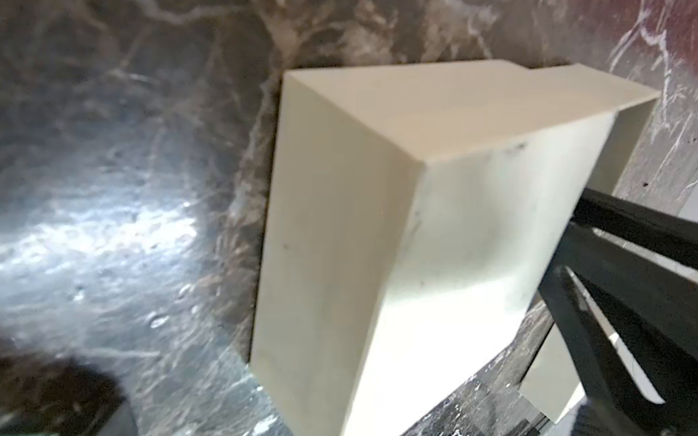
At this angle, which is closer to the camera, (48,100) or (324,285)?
(48,100)

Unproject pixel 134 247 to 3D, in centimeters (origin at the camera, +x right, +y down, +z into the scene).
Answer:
(-4.0, 0.5, 8.4)

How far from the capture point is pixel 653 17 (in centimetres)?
20.5

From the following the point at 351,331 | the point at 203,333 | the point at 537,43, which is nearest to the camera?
the point at 351,331

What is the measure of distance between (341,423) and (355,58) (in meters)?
0.071

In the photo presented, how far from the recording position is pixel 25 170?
0.213 feet

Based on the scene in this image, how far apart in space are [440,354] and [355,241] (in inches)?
1.74

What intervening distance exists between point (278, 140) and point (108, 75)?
0.110 feet

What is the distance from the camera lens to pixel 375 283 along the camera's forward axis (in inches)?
3.03

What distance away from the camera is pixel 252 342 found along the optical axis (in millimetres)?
122

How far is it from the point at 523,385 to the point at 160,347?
1.221ft

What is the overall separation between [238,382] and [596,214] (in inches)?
4.59

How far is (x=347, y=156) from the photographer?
2.97 inches

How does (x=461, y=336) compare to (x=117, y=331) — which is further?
(x=461, y=336)

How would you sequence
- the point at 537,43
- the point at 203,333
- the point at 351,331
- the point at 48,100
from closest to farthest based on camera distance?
the point at 48,100 < the point at 351,331 < the point at 203,333 < the point at 537,43

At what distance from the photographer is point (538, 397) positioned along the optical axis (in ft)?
1.292

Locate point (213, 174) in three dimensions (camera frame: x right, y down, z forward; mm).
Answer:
(-26, -8, 87)

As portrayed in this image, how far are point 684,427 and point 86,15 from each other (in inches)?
6.34

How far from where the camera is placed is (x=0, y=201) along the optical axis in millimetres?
65

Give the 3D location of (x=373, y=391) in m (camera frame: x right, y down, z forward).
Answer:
(0.005, 0.032, 0.094)

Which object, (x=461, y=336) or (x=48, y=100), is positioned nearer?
(x=48, y=100)

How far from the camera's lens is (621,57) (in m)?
0.201

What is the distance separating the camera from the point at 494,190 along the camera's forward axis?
84mm
